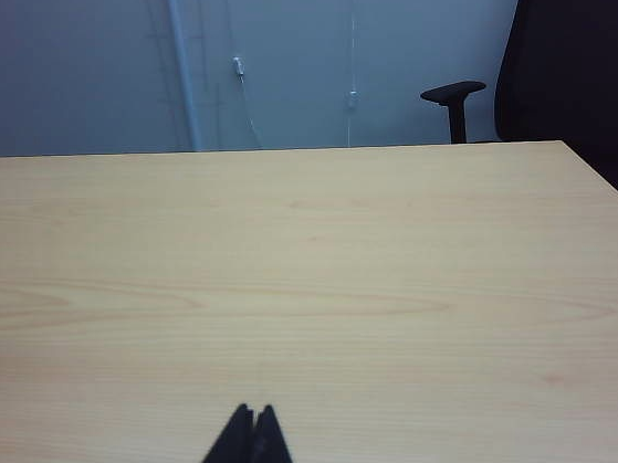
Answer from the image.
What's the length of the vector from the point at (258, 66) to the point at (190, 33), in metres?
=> 0.26
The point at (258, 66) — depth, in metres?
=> 1.82
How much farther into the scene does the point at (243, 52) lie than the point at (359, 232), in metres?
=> 1.30
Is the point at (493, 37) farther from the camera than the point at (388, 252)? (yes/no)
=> Yes
